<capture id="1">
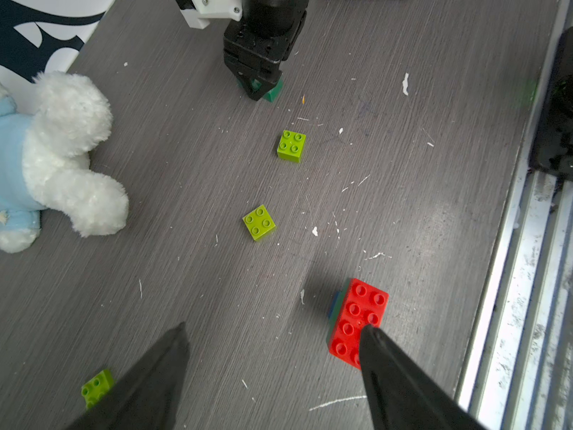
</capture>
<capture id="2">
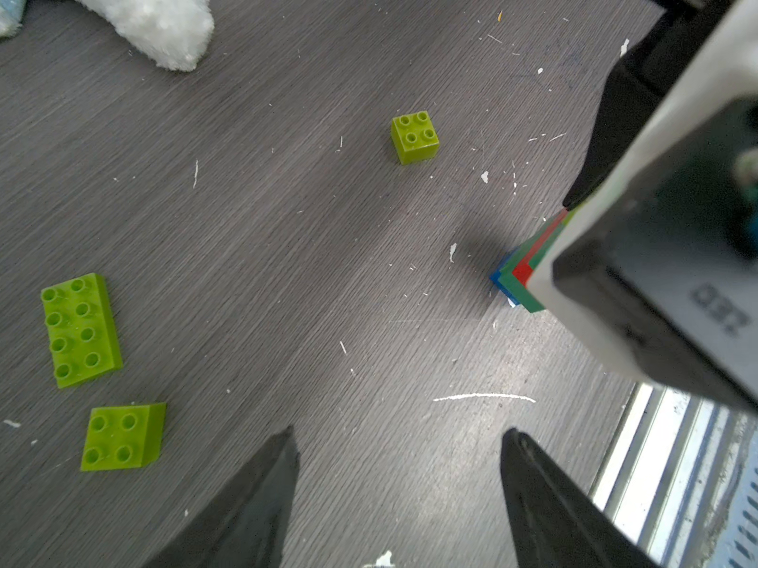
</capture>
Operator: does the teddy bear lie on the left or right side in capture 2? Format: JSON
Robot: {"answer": "left"}
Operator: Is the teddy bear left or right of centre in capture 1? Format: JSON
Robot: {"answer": "left"}
